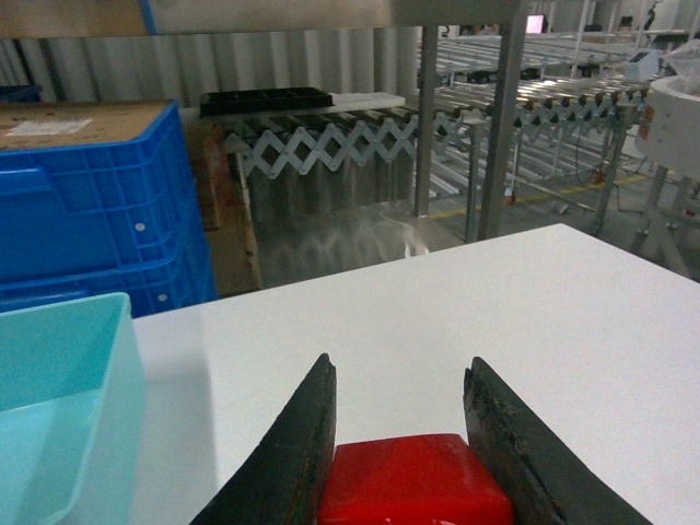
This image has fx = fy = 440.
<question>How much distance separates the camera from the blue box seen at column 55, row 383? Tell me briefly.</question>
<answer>Measured from the camera, the blue box seen at column 55, row 383 is 41.8 centimeters away.</answer>
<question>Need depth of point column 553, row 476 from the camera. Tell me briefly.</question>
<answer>The z-distance from the camera to point column 553, row 476 is 6.6 centimeters.</answer>
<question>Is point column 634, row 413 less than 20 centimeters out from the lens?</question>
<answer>No.</answer>
